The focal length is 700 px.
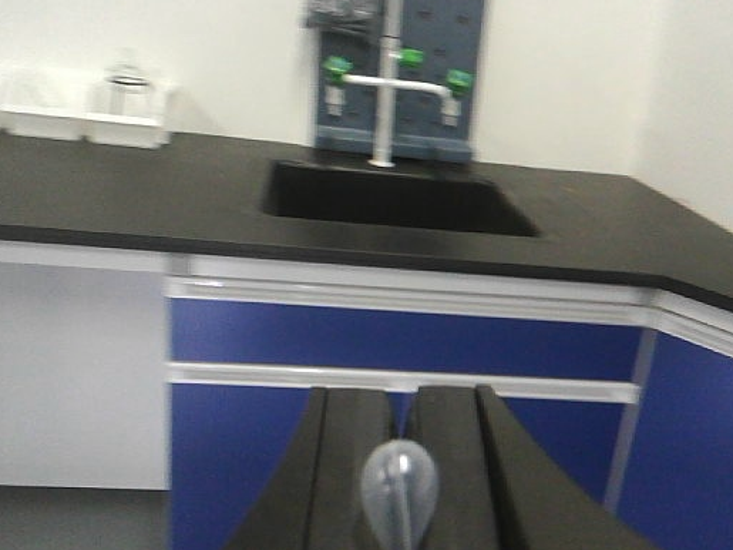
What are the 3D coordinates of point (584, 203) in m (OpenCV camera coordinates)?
(0.454, -0.150, 1.443)

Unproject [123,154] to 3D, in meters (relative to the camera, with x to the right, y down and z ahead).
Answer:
(-0.472, -0.235, 1.384)

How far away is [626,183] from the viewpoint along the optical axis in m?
1.666

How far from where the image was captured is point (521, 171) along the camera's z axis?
5.444ft

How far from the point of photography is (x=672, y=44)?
5.176ft

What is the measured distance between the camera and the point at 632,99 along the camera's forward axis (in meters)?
1.690

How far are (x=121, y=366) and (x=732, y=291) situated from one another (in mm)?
1108

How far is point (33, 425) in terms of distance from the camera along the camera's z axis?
1.456 meters

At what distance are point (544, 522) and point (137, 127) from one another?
1458 millimetres

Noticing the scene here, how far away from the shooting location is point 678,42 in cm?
155.8

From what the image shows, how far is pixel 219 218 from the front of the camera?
1.093 meters

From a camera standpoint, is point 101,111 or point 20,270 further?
point 101,111

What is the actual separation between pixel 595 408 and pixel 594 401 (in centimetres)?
1.6

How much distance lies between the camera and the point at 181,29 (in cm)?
155.6

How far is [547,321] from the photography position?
3.562 ft

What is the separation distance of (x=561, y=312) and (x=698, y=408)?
25.5 cm

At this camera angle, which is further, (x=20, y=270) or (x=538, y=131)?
(x=538, y=131)

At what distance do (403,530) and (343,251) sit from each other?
3.071ft

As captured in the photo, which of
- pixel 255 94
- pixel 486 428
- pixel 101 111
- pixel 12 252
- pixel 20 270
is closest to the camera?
pixel 486 428

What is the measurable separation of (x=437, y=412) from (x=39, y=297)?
4.585 ft

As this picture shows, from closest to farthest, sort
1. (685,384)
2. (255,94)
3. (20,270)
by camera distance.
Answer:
(685,384) → (20,270) → (255,94)

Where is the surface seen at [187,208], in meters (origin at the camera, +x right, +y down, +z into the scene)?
(-0.282, -0.105, 1.118)

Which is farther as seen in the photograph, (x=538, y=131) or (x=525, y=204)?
(x=538, y=131)
